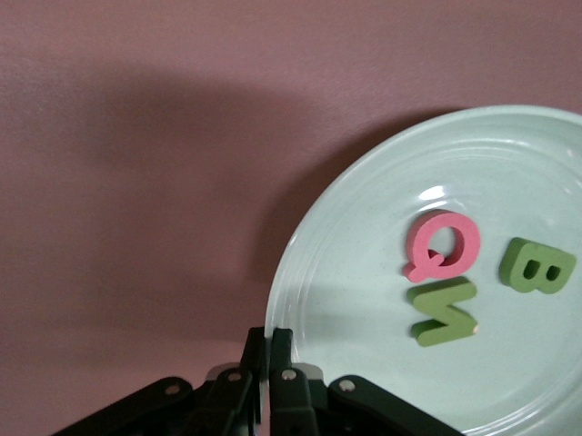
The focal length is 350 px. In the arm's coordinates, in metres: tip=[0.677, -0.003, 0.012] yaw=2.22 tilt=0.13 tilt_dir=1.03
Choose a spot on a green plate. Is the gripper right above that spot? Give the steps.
Green plate: at (381, 300)
Where the gripper would land: (270, 336)
Gap right in the image ≈ 0.055 m
Gap up in the image ≈ 0.017 m
Image right, in the arm's axes = (cos(yaw), sin(yaw)) = (cos(2.22), sin(2.22)) = (-0.605, 0.797)
Image up, in the arm's axes = (-sin(yaw), cos(yaw)) = (-0.797, -0.605)
Move = gap right × image right + gap up × image up = 0.055 × (-0.605, 0.797) + 0.017 × (-0.797, -0.605) = (-0.047, 0.034) m
Goal = tip + move = (0.677, -0.003) + (-0.047, 0.034) = (0.630, 0.031) m
Length of the move = √((-0.047)² + 0.034²) = 0.058 m
Lined up (within 0.02 m)? 0.058 ≥ 0.02, so no
